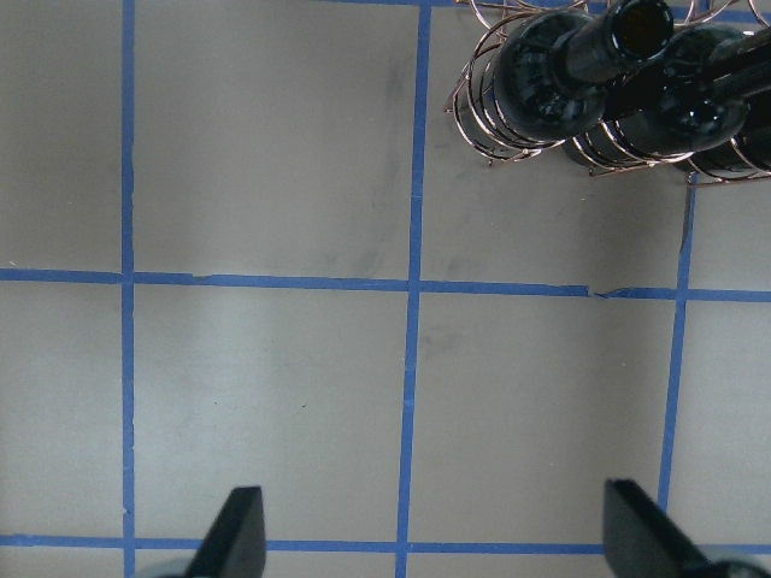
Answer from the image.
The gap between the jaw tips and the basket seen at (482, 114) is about 0.29 metres.
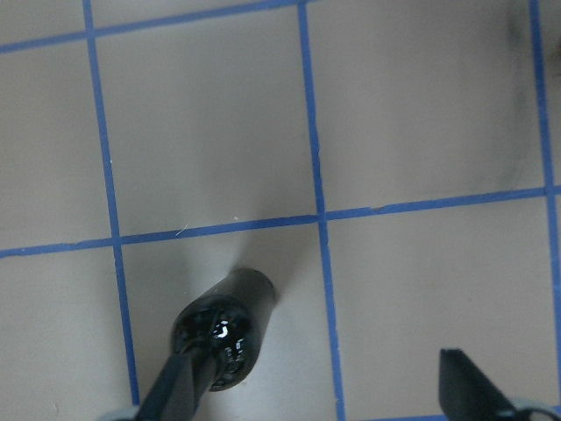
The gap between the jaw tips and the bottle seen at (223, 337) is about 0.15 metres.
